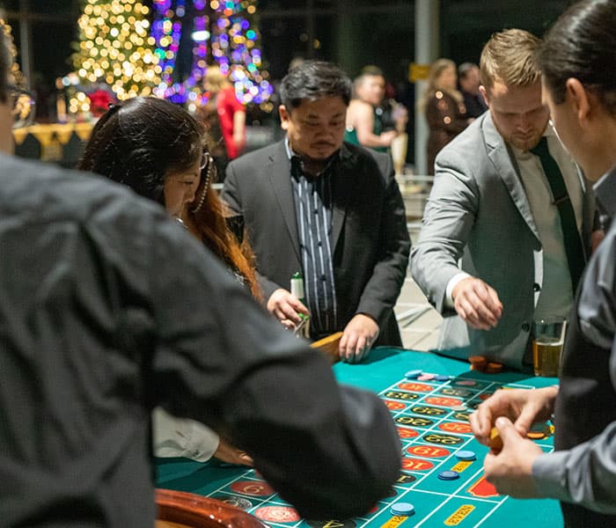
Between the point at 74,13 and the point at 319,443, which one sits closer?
the point at 319,443

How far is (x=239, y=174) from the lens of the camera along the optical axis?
360cm

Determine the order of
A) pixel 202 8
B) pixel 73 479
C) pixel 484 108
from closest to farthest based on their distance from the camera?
pixel 73 479
pixel 484 108
pixel 202 8

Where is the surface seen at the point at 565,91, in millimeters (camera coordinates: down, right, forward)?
(-250, 372, 1335)

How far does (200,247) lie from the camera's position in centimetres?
87

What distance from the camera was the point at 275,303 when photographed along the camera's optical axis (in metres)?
3.00

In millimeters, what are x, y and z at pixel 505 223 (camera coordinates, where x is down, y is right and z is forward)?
(-129, 625, 2924)

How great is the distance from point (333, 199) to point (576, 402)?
2247 mm

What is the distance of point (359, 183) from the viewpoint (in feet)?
11.5

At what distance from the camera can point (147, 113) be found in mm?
2125

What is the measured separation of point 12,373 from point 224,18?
14.4 meters

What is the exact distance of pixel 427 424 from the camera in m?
2.42

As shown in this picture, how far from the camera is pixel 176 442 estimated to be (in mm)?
2104

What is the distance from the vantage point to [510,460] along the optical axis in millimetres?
1318

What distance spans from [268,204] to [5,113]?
8.52 feet

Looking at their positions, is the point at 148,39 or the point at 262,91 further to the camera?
the point at 262,91

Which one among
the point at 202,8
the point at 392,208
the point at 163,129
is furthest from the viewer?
the point at 202,8

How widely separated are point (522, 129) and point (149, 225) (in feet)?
7.22

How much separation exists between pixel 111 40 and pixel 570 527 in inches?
454

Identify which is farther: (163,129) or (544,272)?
(544,272)

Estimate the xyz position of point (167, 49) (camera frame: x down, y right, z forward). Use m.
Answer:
(-3.31, -2.17, 14.28)

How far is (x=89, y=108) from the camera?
12.3 m

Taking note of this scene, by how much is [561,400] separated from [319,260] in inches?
83.5
